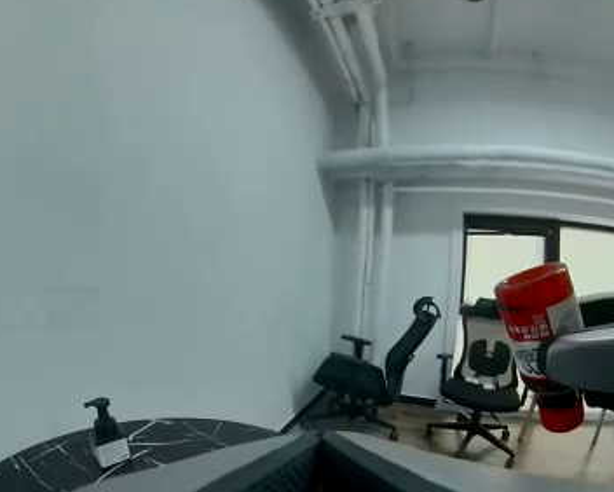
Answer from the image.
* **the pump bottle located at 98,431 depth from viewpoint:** 36.1 cm.
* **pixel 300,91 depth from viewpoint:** 176.6 cm.
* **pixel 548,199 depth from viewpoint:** 179.3 cm.
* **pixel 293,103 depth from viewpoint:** 168.6 cm.
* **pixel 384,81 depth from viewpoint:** 197.6 cm.
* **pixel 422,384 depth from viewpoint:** 192.7 cm.
